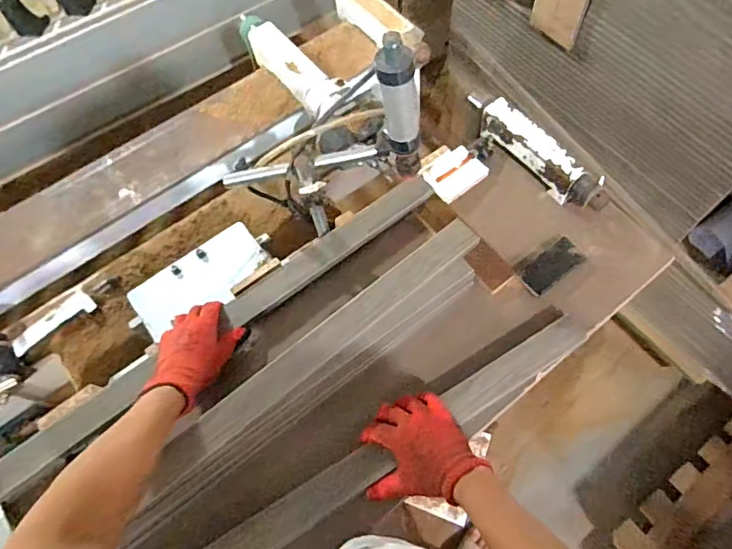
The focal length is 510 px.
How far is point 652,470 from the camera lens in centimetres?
137.6

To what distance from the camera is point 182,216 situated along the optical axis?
1.211 metres

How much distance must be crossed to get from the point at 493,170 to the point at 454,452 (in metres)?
0.497

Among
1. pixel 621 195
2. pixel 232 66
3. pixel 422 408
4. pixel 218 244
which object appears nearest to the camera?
pixel 422 408

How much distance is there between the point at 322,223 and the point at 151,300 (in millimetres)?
332

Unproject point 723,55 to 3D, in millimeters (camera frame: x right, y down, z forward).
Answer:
(723, -443, 984)

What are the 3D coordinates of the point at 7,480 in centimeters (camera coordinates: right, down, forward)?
(-46.6, 27.0, 71.3)

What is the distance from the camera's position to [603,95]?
123.6 centimetres

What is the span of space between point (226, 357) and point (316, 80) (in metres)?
0.536

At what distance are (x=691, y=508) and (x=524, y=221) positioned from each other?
0.981 meters

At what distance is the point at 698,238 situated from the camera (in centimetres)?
122.2

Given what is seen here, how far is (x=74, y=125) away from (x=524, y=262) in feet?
3.917

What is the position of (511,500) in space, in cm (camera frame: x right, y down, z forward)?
(16.6, 25.8, 57.2)

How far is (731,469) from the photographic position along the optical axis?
1.290 metres

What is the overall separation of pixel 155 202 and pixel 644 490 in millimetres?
1410

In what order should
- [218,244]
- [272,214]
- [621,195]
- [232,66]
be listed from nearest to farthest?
[218,244], [272,214], [621,195], [232,66]

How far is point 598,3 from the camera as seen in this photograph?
1043 mm

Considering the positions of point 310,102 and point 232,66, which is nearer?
point 310,102

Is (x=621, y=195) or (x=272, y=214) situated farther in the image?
(x=621, y=195)

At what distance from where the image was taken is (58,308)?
1.114 m

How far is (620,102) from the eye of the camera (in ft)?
3.979

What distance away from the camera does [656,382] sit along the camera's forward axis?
1.499 meters

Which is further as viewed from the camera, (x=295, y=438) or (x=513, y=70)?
(x=513, y=70)
